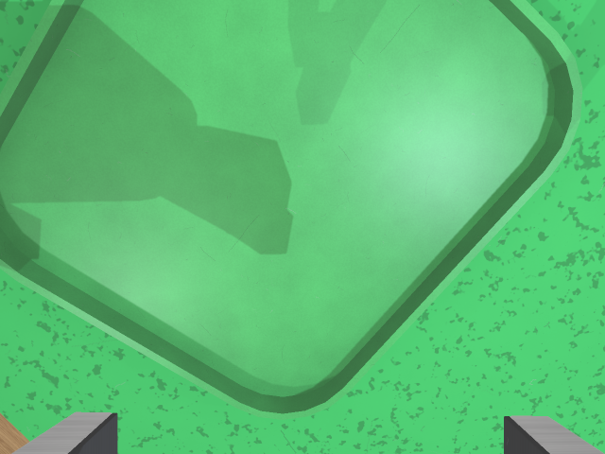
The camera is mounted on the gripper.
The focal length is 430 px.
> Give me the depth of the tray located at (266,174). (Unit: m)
0.217 m from the camera.
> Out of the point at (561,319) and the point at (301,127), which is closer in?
the point at (301,127)
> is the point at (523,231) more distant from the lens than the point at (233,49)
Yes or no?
Yes.
